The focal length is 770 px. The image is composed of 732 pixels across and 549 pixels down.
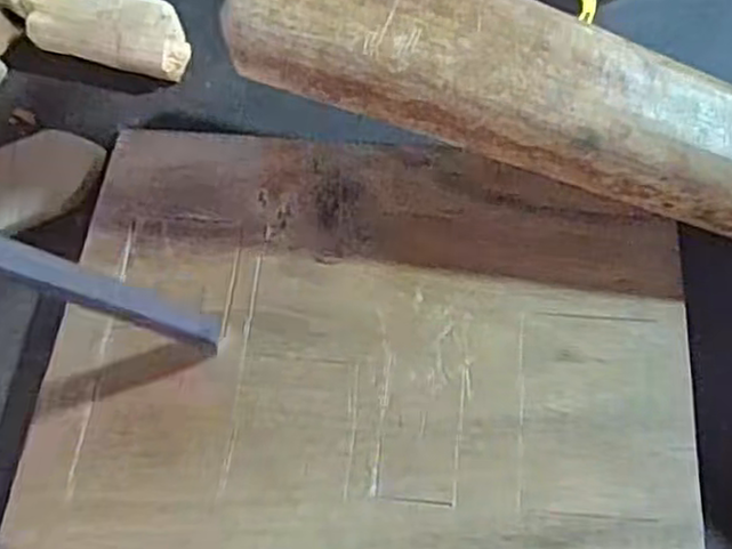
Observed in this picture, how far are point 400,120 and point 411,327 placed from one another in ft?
0.22

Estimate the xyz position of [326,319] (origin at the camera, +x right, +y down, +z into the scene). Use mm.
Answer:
(-12, 14, 268)

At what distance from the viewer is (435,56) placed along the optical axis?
219 millimetres

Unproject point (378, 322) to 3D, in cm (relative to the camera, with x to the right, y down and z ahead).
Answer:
(0.5, 1.5, 26.4)

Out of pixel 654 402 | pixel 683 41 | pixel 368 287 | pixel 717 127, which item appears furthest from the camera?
pixel 683 41

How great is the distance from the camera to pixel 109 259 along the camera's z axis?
28.6 centimetres

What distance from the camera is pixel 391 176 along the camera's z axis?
27.6 centimetres

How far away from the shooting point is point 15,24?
1.095 ft

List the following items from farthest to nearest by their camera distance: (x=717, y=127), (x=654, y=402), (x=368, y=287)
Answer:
(x=368, y=287), (x=654, y=402), (x=717, y=127)

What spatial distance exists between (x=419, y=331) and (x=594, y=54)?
0.11 m

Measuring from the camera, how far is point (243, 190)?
0.931ft

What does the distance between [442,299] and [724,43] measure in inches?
6.56

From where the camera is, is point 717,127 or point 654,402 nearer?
point 717,127

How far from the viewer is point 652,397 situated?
242 millimetres

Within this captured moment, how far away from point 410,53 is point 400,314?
8.9 cm

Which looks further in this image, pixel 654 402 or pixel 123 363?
pixel 123 363

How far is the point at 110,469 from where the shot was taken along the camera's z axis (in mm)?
266

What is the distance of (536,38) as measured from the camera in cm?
22.0

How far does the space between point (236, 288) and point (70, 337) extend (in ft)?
0.19

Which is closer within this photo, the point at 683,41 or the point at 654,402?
the point at 654,402

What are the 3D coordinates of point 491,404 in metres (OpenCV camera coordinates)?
(0.040, 0.040, 0.251)

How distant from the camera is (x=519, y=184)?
0.27 metres

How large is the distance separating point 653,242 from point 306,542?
14.4 cm
